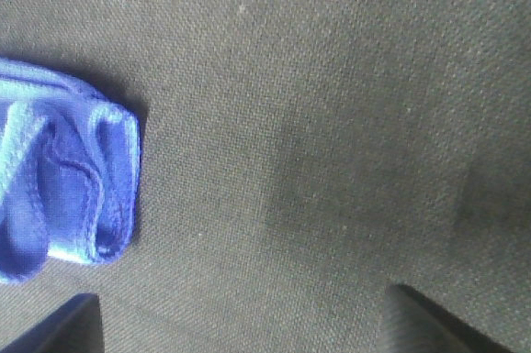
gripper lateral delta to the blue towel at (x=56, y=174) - Left 6.8 centimeters.
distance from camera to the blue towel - 17.7 centimeters.
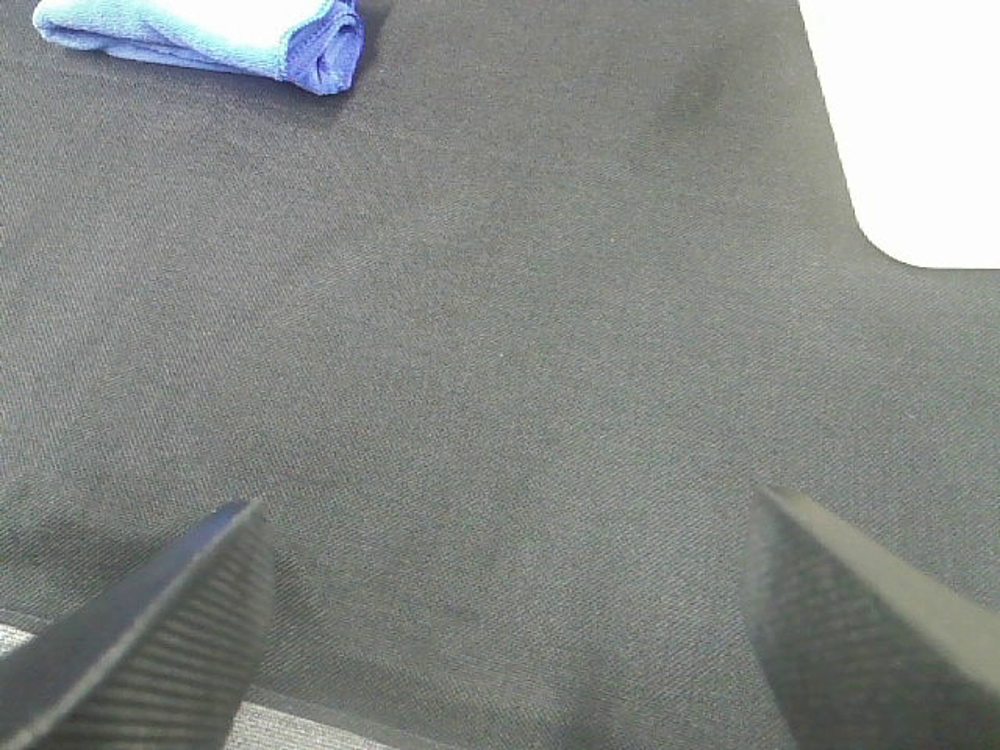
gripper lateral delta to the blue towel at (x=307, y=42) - Left 9.1 centimeters.
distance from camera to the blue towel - 40.0 centimeters.
